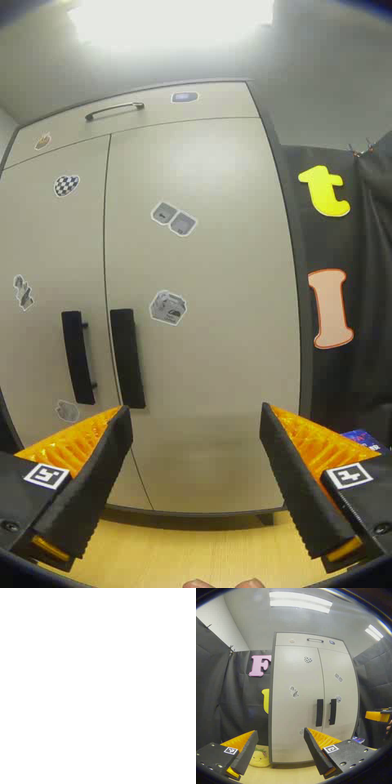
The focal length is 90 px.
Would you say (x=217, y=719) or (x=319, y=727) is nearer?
(x=319, y=727)

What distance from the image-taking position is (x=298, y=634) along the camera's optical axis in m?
0.508

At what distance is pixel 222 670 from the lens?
79.8 centimetres

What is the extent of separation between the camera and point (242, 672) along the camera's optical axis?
91.4 centimetres

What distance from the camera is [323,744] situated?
3.28 inches

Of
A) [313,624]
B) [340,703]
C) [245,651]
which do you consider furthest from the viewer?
[313,624]

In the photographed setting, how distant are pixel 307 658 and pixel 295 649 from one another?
99 millimetres

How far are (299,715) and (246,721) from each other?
29.85 inches

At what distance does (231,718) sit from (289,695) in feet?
2.858

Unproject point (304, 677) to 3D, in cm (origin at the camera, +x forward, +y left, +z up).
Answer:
(43.6, -5.2, 4.6)

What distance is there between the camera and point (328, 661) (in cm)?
47.8

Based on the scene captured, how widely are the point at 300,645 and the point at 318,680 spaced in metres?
0.260

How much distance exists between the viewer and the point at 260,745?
0.727m

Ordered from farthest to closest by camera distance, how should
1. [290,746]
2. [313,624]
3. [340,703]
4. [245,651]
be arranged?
[313,624] → [245,651] → [340,703] → [290,746]

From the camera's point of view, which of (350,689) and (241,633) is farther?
(241,633)

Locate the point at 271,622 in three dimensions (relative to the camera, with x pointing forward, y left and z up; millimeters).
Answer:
(1488, 425, 1731)

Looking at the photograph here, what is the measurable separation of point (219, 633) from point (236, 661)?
0.955 m

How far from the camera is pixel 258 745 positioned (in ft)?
2.376

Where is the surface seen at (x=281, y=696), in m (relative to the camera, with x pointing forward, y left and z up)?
(0.404, 0.056, -0.058)

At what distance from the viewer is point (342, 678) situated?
18.61 inches

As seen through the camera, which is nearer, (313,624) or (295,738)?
(295,738)

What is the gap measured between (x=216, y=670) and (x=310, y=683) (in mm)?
1012

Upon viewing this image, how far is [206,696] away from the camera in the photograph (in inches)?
20.50
